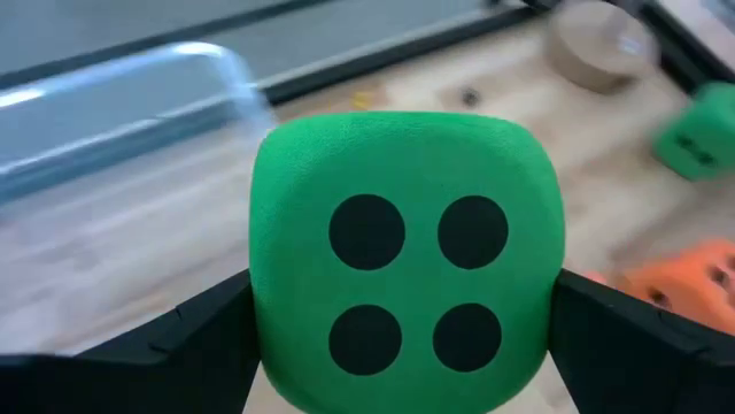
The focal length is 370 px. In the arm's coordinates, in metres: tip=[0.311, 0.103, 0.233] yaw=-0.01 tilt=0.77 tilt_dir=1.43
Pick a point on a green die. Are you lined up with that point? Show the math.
Green die: pixel (407, 216)
Going straight down, the gripper lands at: (405, 275)
Gap right in the picture ≈ -0.006 m
Gap up in the picture ≈ 0.005 m
Picture right, in the arm's axes = (cos(yaw), sin(yaw)) = (cos(-0.01), sin(-0.01)) = (1.000, -0.010)
Picture up, in the arm's axes = (-sin(yaw), cos(yaw)) = (0.010, 1.000)
Move = gap right · picture right + gap up · picture up = -0.006 · (1.000, -0.010) + 0.005 · (0.010, 1.000) = (-0.006, 0.005) m
Target = tip + move = (0.311, 0.103) + (-0.006, 0.005) = (0.305, 0.108) m
Distance to move = √((-0.006)² + 0.005²) = 0.008 m
Lined up (within 0.02 m)? 0.008 < 0.02, so yes
